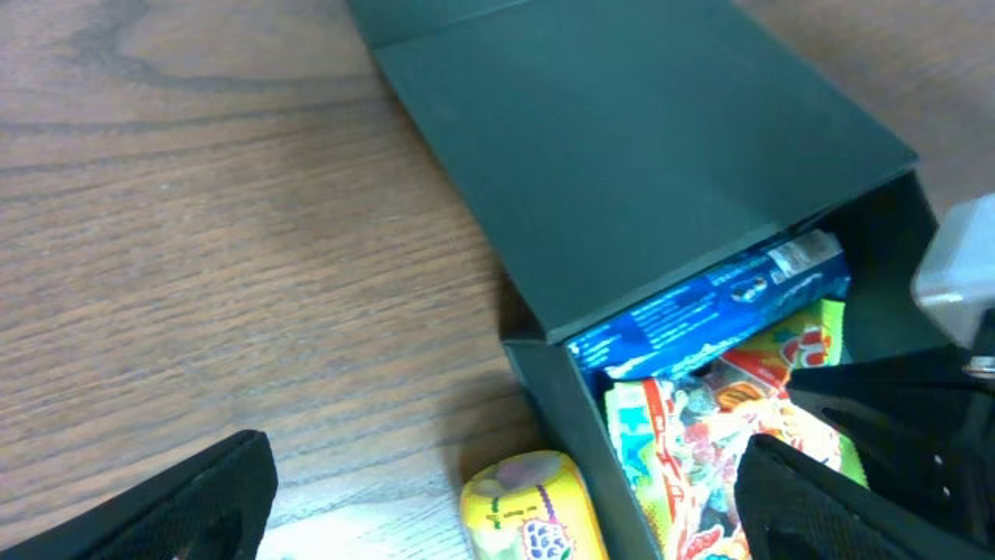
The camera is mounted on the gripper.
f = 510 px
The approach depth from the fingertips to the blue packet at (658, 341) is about 12.1 centimetres.
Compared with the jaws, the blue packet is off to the right.
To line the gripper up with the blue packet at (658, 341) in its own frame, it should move 7.1 centimetres to the right and 5.2 centimetres down.
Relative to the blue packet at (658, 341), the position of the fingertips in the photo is lower.
